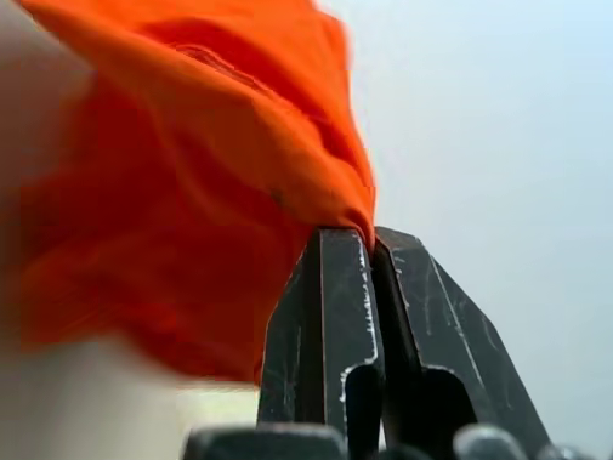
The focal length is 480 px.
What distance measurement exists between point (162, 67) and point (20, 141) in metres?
0.11

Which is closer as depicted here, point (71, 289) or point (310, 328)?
point (310, 328)

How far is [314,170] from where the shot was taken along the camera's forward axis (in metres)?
0.08

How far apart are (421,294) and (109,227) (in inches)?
4.94

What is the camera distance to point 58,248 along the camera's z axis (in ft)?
0.55

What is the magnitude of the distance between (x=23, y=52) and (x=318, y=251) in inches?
6.05

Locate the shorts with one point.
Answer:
(199, 158)

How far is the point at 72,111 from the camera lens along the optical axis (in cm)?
17.1

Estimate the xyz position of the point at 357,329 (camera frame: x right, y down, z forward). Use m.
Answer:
(0.007, 0.013, 0.061)

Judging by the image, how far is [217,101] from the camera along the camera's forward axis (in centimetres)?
9.0

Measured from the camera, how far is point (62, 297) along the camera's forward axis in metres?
0.16

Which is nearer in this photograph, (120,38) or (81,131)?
(120,38)

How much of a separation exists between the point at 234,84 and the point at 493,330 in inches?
2.44

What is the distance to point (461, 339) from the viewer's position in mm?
62

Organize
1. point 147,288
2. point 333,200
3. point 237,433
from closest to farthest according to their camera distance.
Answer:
point 237,433 → point 333,200 → point 147,288

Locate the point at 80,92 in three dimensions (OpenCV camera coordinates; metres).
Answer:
(-0.080, -0.049, 0.170)

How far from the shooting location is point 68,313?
165mm

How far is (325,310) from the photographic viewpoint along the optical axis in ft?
0.21
